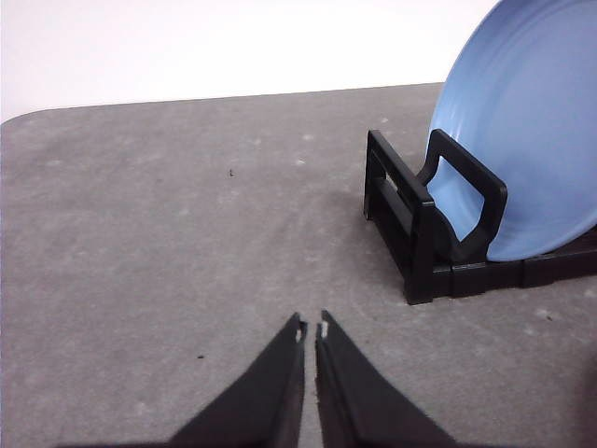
(1) what's the real distance the blue plate at (532, 140) to the spot at pixel (548, 129)
Solution: around 14 mm
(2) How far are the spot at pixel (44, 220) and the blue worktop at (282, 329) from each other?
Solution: blue worktop not found
(3) Taking 470 mm as the threshold, is the spot at pixel (237, 277) beyond it from the camera? Reply YES or NO.
Solution: NO
